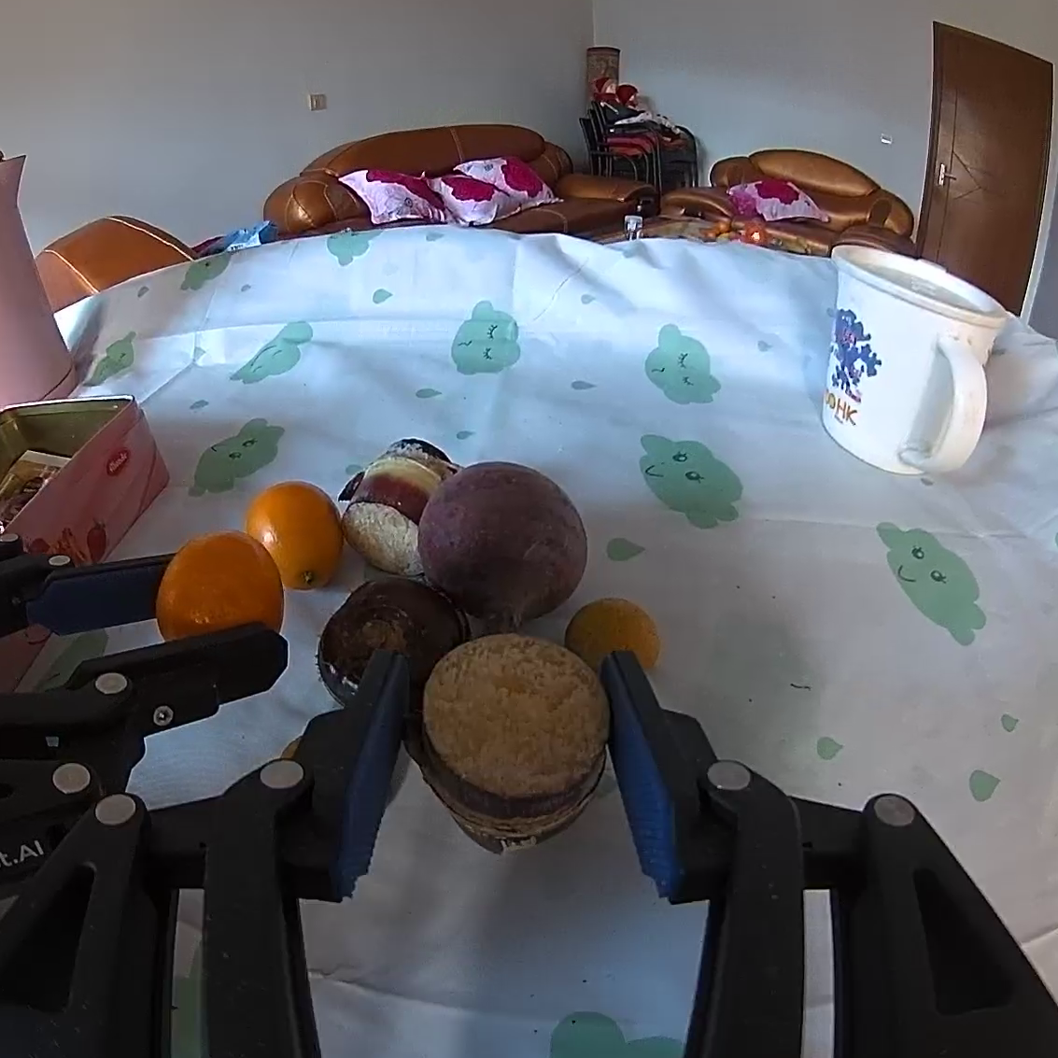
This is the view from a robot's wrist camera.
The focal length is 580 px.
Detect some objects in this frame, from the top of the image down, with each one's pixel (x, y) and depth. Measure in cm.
1. pink floral pillow: [514, 176]; 263.9 cm
2. pink floral pillow: [390, 197]; 212.3 cm
3. pink floral pillow: [768, 199]; 259.2 cm
4. brown leather sofa: [314, 201]; 214.1 cm
5. pink floral pillow: [469, 201]; 235.0 cm
6. brown leather sofa: [858, 209]; 251.1 cm
7. brown leather sofa: [101, 254]; 105.7 cm
8. white enamel mug: [906, 387]; 21.2 cm
9. purple round vegetable: [502, 541]; 15.8 cm
10. small yellow fruit: [600, 627]; 15.9 cm

